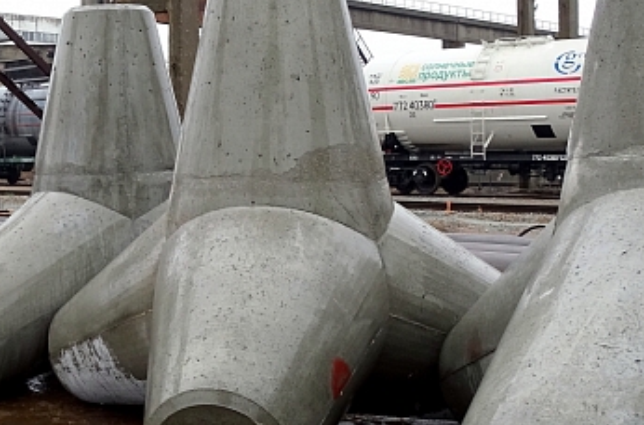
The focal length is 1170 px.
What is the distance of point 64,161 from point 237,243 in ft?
8.60

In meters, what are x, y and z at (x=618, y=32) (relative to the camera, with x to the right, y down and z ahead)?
(1.19, -0.74, 4.96)

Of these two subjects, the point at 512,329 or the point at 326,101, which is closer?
the point at 512,329

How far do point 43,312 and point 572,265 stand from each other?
12.3 feet

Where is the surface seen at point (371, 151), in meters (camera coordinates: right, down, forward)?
(0.25, -0.32, 6.31)

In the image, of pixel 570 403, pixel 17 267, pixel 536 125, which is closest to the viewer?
pixel 570 403

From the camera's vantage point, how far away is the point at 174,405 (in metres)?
4.75

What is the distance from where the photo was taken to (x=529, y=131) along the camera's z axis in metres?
23.6

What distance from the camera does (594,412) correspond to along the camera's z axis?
368 centimetres

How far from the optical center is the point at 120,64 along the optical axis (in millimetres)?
7883

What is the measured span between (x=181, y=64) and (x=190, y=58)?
0.18 meters

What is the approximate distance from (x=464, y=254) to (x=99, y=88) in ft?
8.88

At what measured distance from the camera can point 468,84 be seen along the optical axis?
24.4m

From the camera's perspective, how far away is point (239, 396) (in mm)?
4721

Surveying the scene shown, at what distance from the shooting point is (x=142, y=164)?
786 centimetres

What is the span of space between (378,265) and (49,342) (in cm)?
219

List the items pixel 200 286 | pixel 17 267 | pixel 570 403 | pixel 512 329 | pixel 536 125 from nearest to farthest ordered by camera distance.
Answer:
pixel 570 403, pixel 512 329, pixel 200 286, pixel 17 267, pixel 536 125

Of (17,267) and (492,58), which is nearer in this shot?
(17,267)

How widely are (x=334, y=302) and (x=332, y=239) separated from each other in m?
0.44

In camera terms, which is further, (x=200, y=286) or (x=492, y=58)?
(x=492, y=58)

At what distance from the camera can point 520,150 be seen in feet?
79.3

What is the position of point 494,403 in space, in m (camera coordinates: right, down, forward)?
(0.53, 0.60, 3.88)

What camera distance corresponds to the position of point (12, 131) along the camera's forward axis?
3082 centimetres
